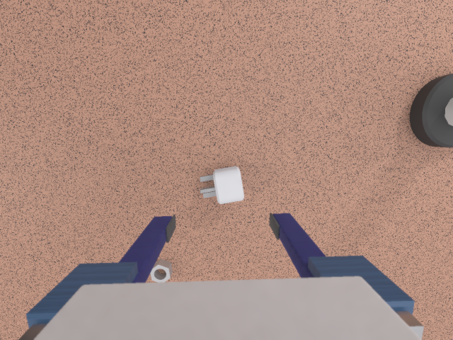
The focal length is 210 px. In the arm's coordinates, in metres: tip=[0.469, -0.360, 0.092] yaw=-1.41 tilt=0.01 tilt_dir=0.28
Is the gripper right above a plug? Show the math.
Plug: pixel (224, 185)
Going straight down, the gripper lands at: (222, 186)
Error right in the image ~ 0.003 m
Error up in the image ~ 0.002 m
Image right, in the arm's axes = (cos(yaw), sin(yaw)) = (cos(-1.41), sin(-1.41)) = (0.160, -0.987)
Image up, in the arm's axes = (-sin(yaw), cos(yaw)) = (0.987, 0.160)
Move = error right * image right + error up * image up = 0.003 * (0.160, -0.987) + 0.002 * (0.987, 0.160) = (0.002, -0.003) m
Goal = tip + move = (0.469, -0.360) + (0.002, -0.003) = (0.471, -0.363) m
Distance to move = sqrt(0.002**2 + (-0.003)**2) = 0.004 m
Lined up (within 0.02 m)? 0.004 < 0.02, so yes
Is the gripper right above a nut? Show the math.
Nut: pixel (161, 275)
Going straight down, the gripper lands at: (222, 186)
Error right in the image ~ -0.090 m
Error up in the image ~ -0.133 m
Image right, in the arm's axes = (cos(yaw), sin(yaw)) = (cos(-1.41), sin(-1.41)) = (0.160, -0.987)
Image up, in the arm's axes = (-sin(yaw), cos(yaw)) = (0.987, 0.160)
Move = error right * image right + error up * image up = -0.090 * (0.160, -0.987) + (-0.133) * (0.987, 0.160) = (-0.146, 0.068) m
Goal = tip + move = (0.469, -0.360) + (-0.146, 0.068) = (0.323, -0.292) m
Distance to move = sqrt((-0.146)**2 + 0.068**2) = 0.161 m
Lined up (within 0.02 m)? 0.161 >= 0.02, so no
